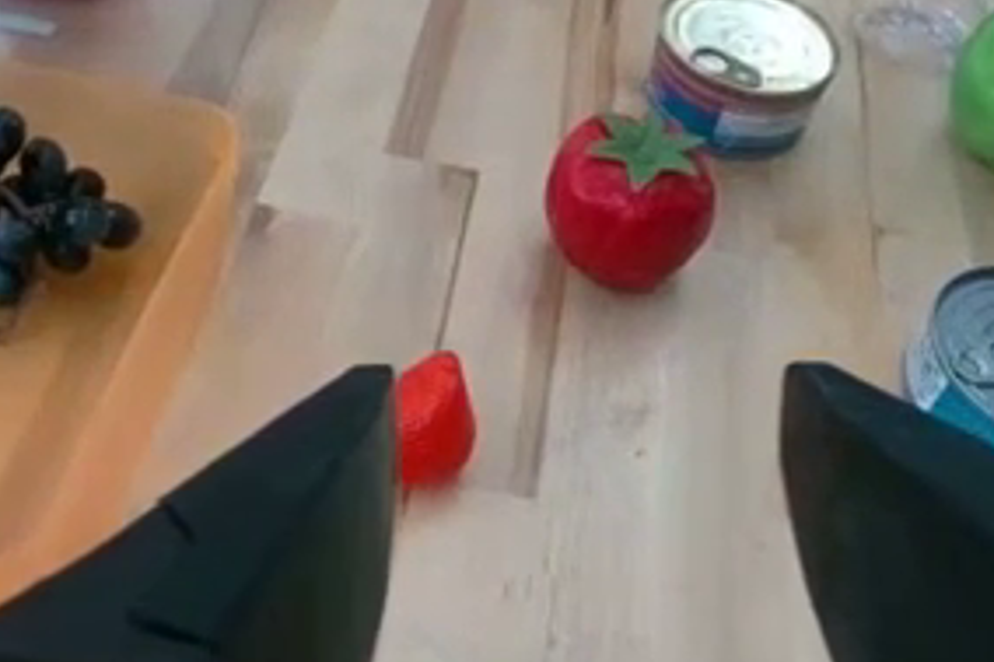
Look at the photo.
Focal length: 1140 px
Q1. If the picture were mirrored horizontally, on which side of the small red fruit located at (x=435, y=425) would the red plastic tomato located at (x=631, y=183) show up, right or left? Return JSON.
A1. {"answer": "left"}

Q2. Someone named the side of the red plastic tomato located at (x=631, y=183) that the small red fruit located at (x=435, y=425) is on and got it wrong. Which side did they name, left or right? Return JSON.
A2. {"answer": "right"}

